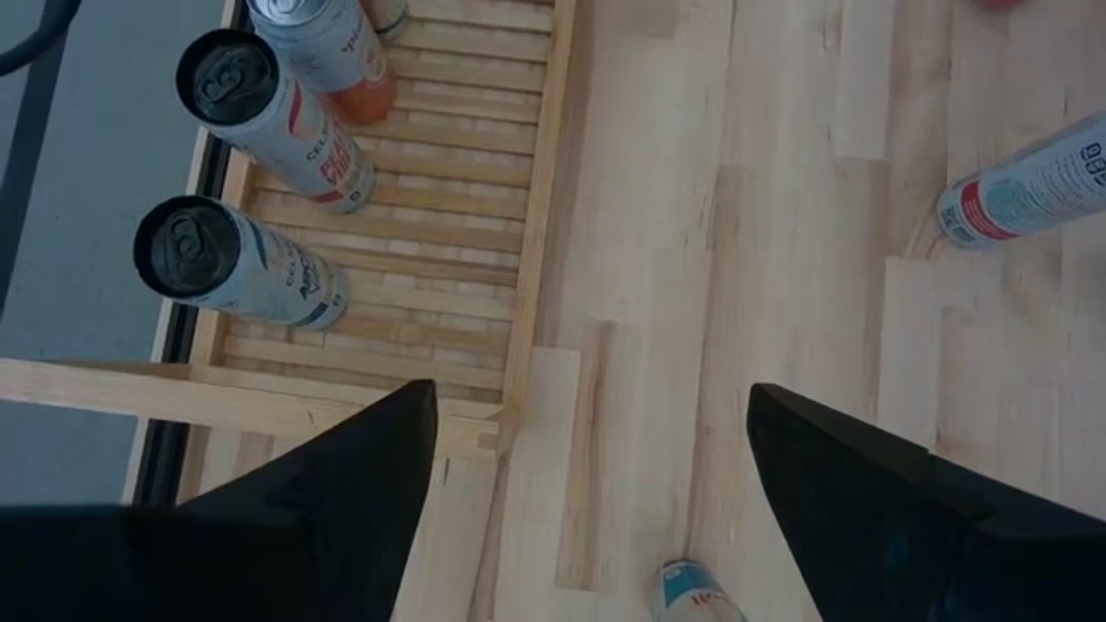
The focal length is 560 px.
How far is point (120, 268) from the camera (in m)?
1.246
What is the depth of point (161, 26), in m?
1.334
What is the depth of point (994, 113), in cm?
45.9
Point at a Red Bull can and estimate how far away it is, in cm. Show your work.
Pixel: (1039, 190)
Endpoints: (1016, 154), (1051, 228)
Size in the image = sqrt((1051 - 1016)^2 + (228 - 154)^2) = 82 px
Actual size ≈ 5.4 cm
Distance from the camera = focal length * actual size / size in the image = 560 * 5.4 / 82 = 36.9 cm
